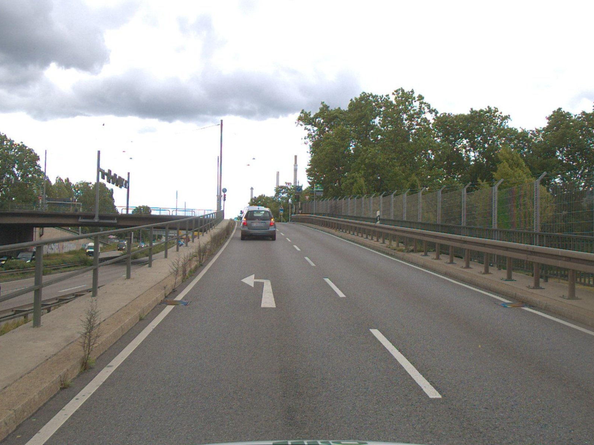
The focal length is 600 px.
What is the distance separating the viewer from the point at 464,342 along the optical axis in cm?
753

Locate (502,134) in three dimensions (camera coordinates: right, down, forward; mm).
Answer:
(26877, -10957, 78602)

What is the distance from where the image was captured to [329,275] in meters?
15.0

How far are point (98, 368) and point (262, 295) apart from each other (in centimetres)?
558

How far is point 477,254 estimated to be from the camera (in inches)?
674

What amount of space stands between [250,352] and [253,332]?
120cm

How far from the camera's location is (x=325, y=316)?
364 inches

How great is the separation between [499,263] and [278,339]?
9651mm

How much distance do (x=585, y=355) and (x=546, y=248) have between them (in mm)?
4745

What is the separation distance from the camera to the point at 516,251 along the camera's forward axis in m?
12.9

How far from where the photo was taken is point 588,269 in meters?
9.95

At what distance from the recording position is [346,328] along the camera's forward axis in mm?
8338

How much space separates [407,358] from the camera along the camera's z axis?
6658 millimetres

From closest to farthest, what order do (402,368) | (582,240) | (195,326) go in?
(402,368)
(195,326)
(582,240)

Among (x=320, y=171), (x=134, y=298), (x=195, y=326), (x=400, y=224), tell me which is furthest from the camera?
(x=320, y=171)

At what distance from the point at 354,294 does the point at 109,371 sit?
21.5 ft

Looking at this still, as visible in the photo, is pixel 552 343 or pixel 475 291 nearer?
pixel 552 343

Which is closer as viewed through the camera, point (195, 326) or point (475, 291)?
point (195, 326)

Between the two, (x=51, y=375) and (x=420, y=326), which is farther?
(x=420, y=326)

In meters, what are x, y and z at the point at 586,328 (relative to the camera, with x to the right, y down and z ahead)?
(4.08, 1.43, 8.54)

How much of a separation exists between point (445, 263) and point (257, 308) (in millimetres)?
8942

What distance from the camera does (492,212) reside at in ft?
61.2

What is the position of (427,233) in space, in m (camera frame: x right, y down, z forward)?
(4.22, 0.32, 19.37)
